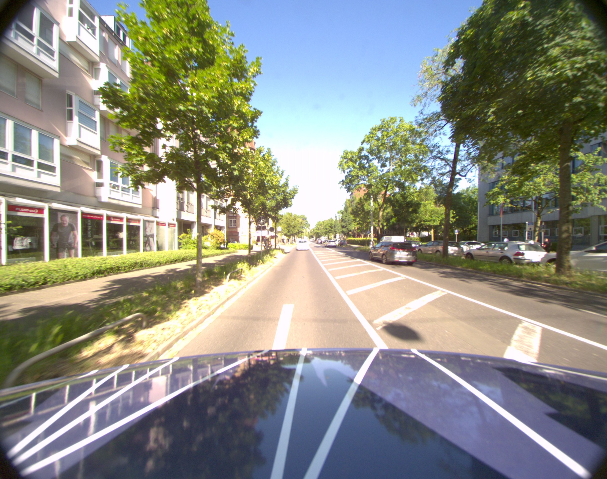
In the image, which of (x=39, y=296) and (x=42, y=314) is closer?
(x=42, y=314)

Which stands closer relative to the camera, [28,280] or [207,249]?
[28,280]

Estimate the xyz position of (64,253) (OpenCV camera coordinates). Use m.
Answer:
(-11.06, 0.54, 9.84)

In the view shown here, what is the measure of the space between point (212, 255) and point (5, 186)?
982 cm

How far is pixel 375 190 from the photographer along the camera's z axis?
2275cm

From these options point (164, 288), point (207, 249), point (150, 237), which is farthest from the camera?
point (207, 249)

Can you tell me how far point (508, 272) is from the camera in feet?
31.1

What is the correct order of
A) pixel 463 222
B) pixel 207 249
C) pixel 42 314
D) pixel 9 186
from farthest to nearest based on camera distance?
pixel 463 222 > pixel 207 249 > pixel 9 186 > pixel 42 314

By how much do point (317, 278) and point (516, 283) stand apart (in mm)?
7526

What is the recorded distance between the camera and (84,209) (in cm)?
1192

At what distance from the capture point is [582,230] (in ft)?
83.0

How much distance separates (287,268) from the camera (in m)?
12.5

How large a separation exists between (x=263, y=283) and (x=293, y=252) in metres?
18.3

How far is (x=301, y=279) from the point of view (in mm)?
9026

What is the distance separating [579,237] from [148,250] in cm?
4527

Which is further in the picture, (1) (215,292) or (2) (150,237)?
(2) (150,237)

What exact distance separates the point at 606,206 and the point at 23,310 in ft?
133

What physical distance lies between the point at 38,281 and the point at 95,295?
5.24 feet

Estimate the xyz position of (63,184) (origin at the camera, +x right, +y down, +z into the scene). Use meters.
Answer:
(-12.95, -3.09, 11.44)

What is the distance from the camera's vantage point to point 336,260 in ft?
52.0

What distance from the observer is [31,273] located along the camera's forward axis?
19.9 ft

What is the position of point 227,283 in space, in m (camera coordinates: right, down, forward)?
(-2.52, 1.36, 6.93)

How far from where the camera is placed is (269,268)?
40.8 ft
